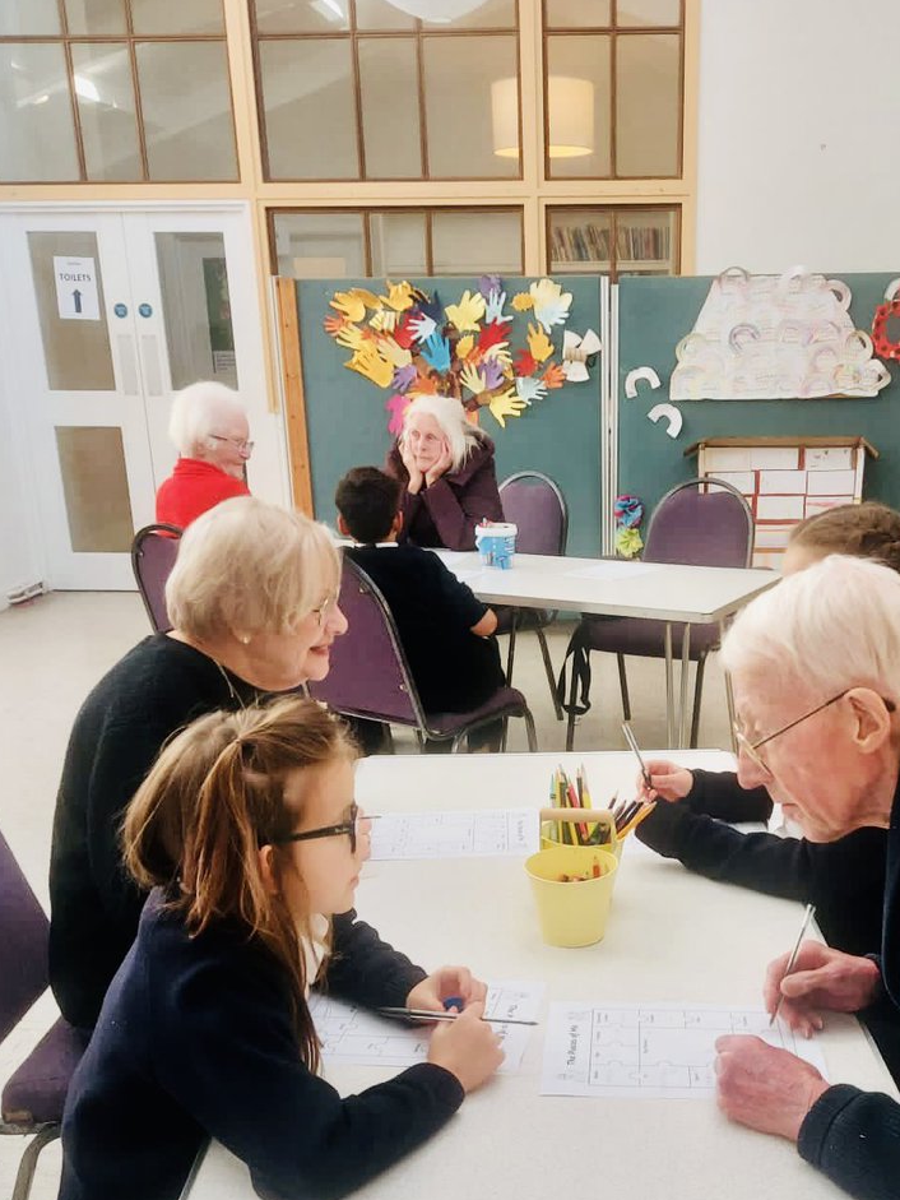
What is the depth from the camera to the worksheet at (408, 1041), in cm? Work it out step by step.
Edge pixels: (315, 1026), (536, 1026)
Physical size parallel to the image plane ≈ 22.1 cm
Size in the image = 536 − 315 = 221 px
Focal length ≈ 1060 px
Distance = focal length × physical size / size in the image = 1060 × 22.1 / 221 = 106.0 cm
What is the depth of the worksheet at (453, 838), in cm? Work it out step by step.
Edge pixels: (368, 838), (539, 833)
Physical size parallel to the image plane ≈ 24.1 cm
Size in the image = √((539 − 368)² + (838 − 833)²) = 171 px
Distance = focal length × physical size / size in the image = 1060 × 24.1 / 171 = 149.4 cm
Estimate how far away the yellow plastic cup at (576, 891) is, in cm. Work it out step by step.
Edge pixels: (571, 845), (571, 949)
Physical size parallel to the image plane ≈ 11.6 cm
Size in the image = 949 − 845 = 104 px
Distance = focal length × physical size / size in the image = 1060 × 11.6 / 104 = 118.2 cm
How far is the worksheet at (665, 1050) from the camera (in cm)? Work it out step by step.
Edge pixels: (543, 1052), (823, 1059)
Physical size parallel to the image plane ≈ 26.9 cm
Size in the image = √((823 − 543)² + (1059 − 1052)²) = 280 px
Distance = focal length × physical size / size in the image = 1060 × 26.9 / 280 = 101.8 cm
